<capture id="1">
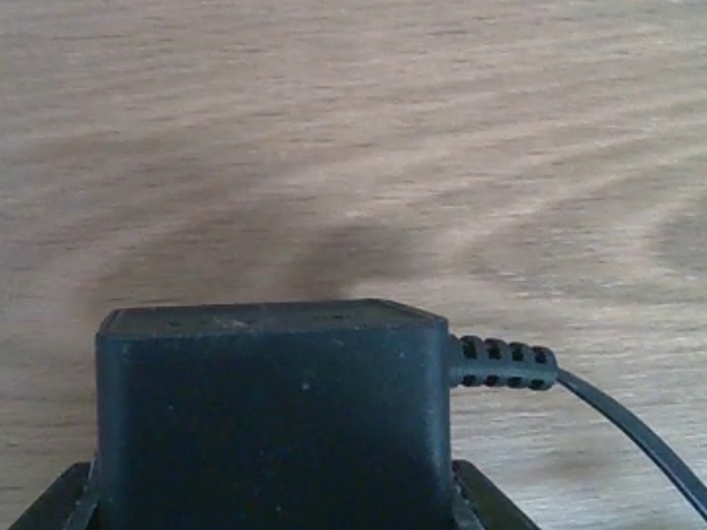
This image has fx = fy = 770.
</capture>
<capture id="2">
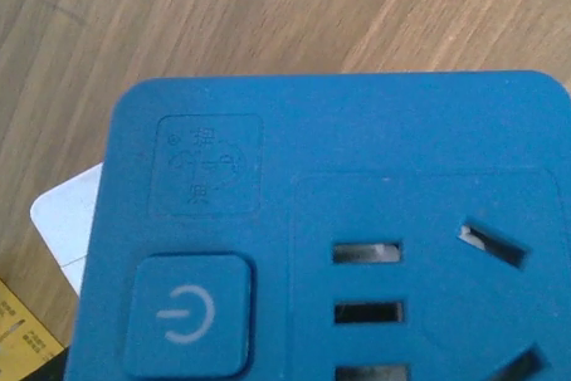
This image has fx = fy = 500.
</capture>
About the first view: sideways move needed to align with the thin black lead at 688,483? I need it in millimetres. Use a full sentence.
Laterally, the thin black lead at 688,483 lies away from the gripper tips by 58 mm right.
